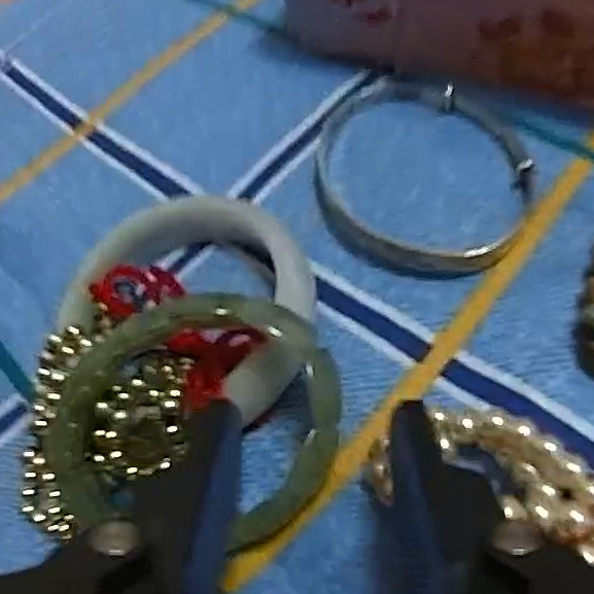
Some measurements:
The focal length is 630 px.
Work out how far the jewelry @ (x=367, y=241) is from the camera's viewpoint. Round it. Answer: roughly 17 cm
Let's figure out how wide the jewelry @ (x=367, y=241) is. Round it. Answer: roughly 6 cm
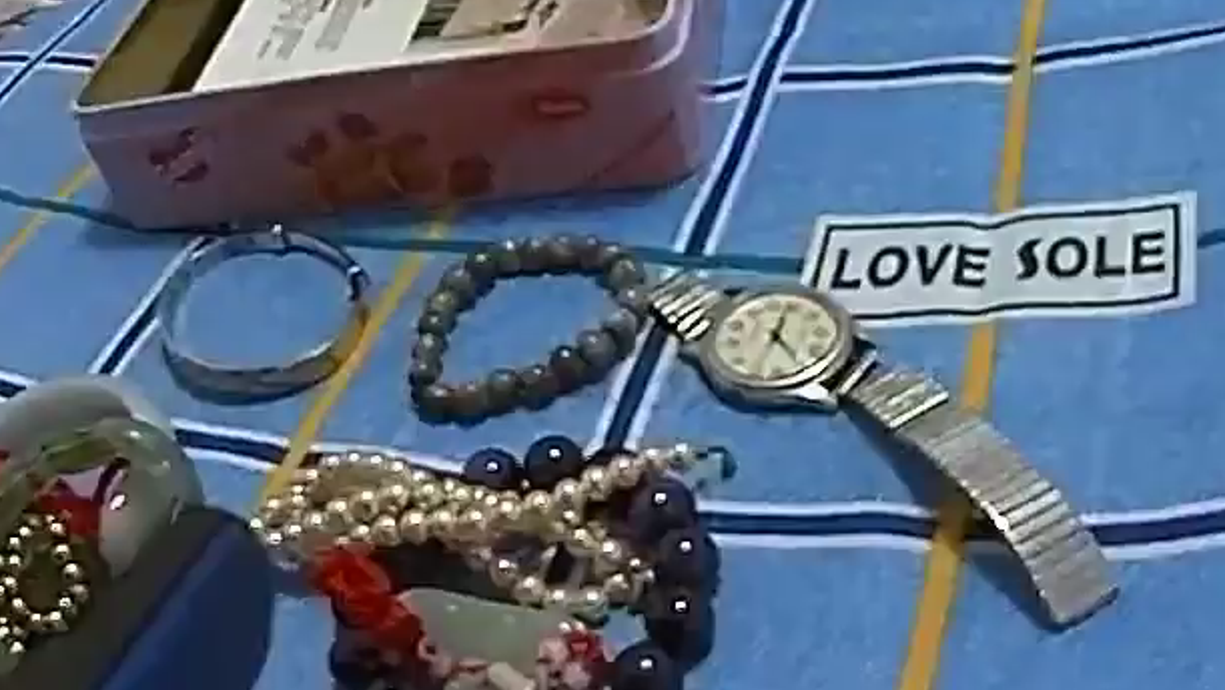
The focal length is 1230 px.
Work out how far the jewelry @ (x=568, y=253) is from the camera's viewpoint. Round it. Answer: roughly 32 cm
